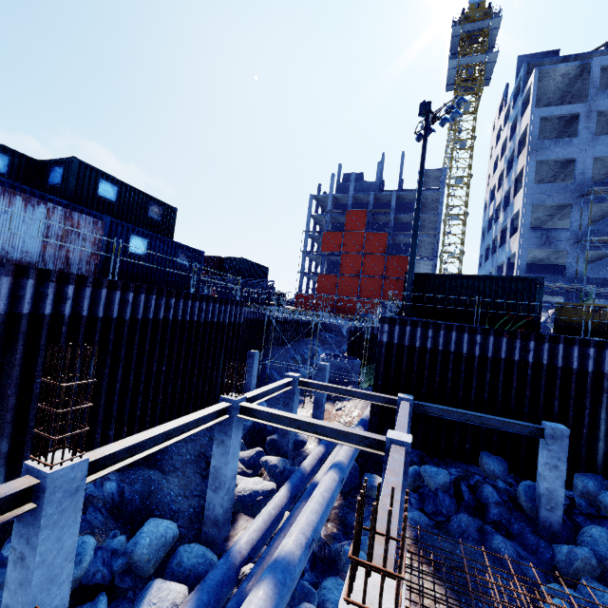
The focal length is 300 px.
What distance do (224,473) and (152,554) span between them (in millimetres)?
2371

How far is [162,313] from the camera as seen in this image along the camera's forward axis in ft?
39.9

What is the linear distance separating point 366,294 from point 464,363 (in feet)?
131

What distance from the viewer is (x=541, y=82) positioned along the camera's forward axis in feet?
94.6

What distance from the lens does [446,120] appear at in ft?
51.0

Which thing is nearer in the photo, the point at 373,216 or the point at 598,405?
the point at 598,405

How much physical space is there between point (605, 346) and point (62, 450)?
689 inches

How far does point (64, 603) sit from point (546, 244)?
34.2 m

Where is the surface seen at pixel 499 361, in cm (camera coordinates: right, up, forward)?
(854, -251, 1330)

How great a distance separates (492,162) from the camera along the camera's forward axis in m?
43.0

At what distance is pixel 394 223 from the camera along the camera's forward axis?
5847cm

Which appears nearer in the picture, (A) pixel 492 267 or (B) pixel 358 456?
(B) pixel 358 456

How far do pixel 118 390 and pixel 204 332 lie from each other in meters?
4.78

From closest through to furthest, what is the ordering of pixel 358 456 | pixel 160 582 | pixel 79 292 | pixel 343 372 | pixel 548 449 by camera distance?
pixel 160 582 → pixel 79 292 → pixel 548 449 → pixel 358 456 → pixel 343 372

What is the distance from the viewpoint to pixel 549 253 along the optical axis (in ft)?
94.4

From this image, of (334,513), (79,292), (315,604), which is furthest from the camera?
(334,513)

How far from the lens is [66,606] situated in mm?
4922

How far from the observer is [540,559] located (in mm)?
9703

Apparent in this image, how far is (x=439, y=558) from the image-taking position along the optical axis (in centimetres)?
961

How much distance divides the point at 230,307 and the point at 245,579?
11.9m

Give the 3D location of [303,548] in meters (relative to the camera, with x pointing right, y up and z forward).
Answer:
(-0.01, -5.61, 6.98)

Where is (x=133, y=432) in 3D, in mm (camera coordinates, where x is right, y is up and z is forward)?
(-6407, -4836, 11422)

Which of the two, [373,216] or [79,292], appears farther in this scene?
[373,216]
